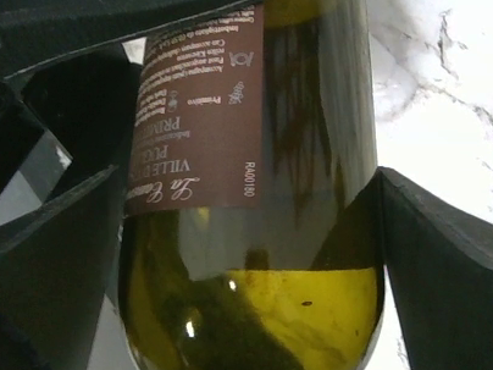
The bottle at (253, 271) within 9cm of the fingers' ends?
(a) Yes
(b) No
a
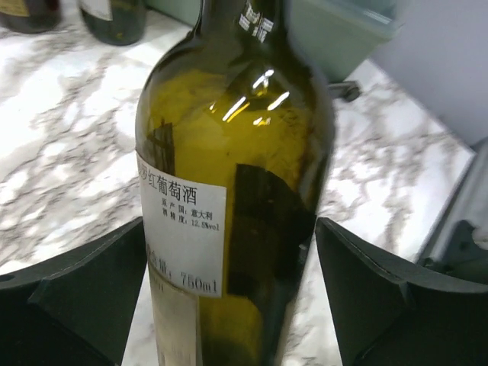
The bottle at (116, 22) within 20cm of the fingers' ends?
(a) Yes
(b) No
b
